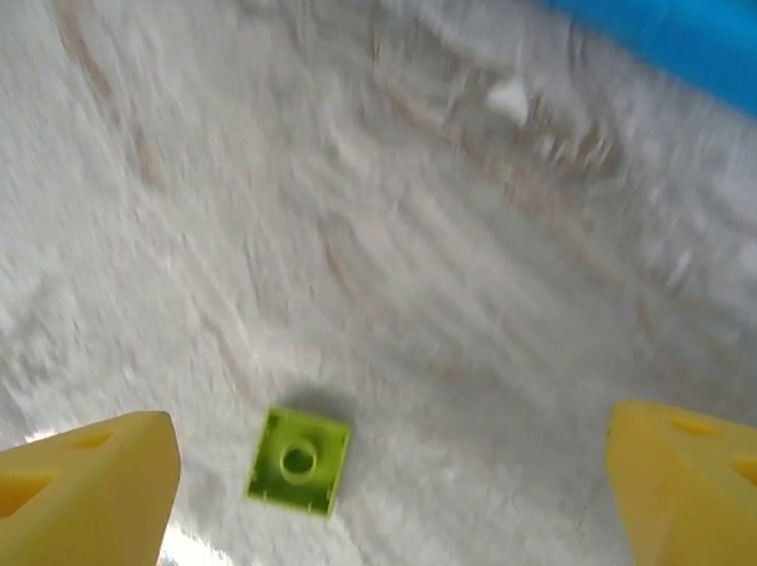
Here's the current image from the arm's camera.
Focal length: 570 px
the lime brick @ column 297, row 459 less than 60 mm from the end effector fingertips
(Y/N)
N
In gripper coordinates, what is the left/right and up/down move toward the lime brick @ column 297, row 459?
left: 32 mm, then down: 94 mm
